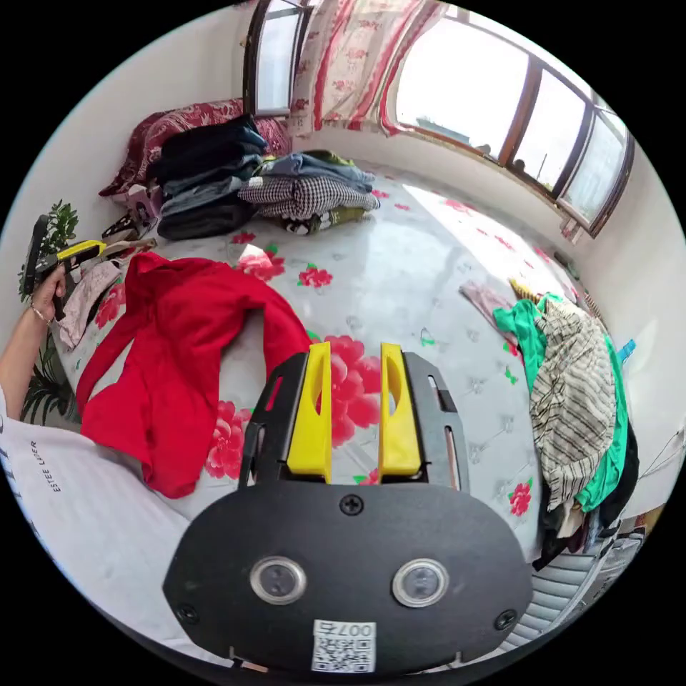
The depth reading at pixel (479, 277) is 62 cm.
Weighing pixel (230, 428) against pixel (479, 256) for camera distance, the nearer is pixel (230, 428).
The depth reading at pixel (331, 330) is 44 cm.
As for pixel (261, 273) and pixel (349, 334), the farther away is pixel (261, 273).
